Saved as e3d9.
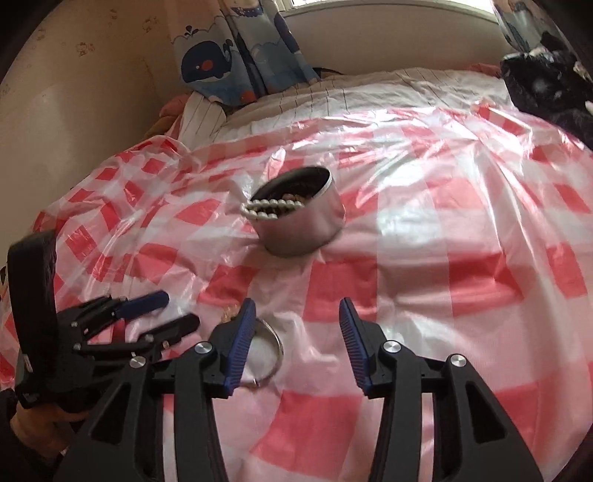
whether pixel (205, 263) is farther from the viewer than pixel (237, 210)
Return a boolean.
false
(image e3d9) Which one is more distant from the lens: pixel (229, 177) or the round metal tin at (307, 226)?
pixel (229, 177)
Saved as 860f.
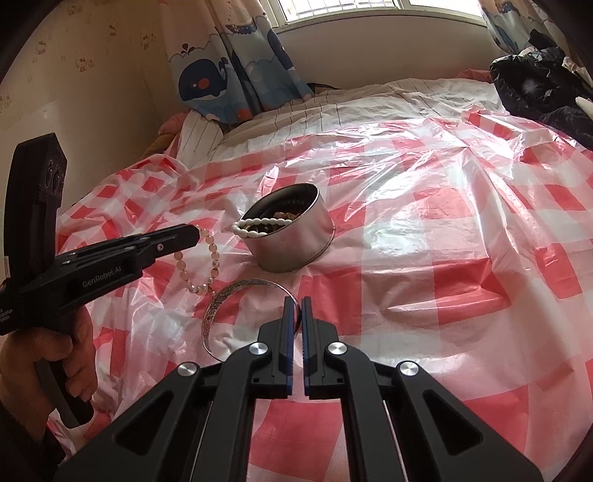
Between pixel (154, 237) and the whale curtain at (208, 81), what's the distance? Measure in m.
0.989 m
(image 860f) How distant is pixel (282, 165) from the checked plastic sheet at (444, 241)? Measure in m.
0.327 m
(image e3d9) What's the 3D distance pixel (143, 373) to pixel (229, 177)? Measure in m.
0.333 m
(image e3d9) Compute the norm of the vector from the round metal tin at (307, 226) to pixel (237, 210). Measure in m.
0.141 m
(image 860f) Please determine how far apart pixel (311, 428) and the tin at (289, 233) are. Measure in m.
0.161 m
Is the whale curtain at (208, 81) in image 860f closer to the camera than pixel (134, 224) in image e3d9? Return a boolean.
false
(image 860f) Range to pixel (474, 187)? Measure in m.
0.188 m
